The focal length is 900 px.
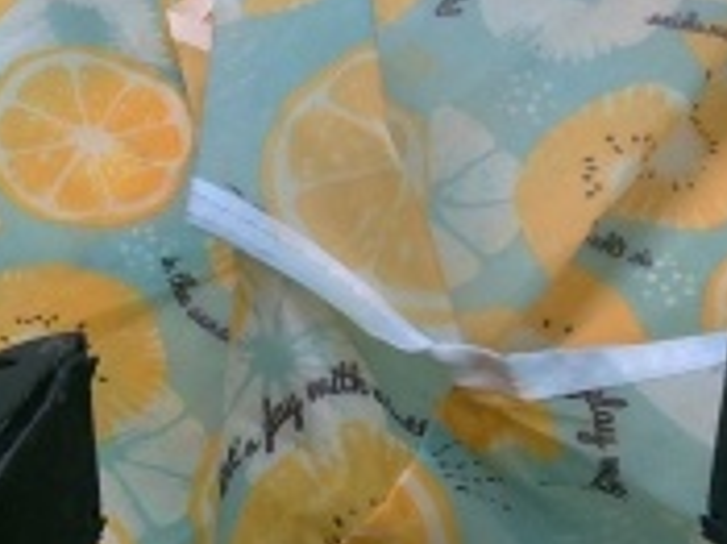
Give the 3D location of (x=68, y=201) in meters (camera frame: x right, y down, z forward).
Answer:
(-0.064, -0.015, 0.195)

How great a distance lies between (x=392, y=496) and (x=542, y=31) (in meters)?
0.115

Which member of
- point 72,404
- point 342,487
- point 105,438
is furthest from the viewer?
point 105,438

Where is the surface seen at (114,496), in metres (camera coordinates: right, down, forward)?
(-0.047, 0.042, 0.167)

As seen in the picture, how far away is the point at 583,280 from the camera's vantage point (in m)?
0.181

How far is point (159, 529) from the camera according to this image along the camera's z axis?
0.163 meters

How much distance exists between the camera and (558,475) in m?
0.149

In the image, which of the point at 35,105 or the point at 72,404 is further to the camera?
the point at 35,105

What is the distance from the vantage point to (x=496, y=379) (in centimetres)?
14.5

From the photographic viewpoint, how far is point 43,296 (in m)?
0.184

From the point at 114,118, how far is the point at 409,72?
0.067m

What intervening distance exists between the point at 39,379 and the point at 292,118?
7.2cm

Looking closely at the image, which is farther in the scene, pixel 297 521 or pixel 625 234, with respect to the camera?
pixel 625 234

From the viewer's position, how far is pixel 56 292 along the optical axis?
0.606 feet

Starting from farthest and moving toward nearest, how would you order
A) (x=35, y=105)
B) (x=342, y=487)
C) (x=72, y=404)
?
(x=35, y=105)
(x=342, y=487)
(x=72, y=404)

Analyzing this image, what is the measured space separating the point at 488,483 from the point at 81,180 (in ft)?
0.365

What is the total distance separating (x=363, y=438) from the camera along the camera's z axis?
5.10 inches

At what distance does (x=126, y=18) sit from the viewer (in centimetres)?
21.8

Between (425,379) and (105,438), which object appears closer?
(425,379)

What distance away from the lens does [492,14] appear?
202 mm

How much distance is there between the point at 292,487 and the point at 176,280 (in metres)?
0.070

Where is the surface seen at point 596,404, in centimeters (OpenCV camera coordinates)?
(3.9, 2.2, 15.2)

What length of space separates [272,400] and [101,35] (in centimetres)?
12.2
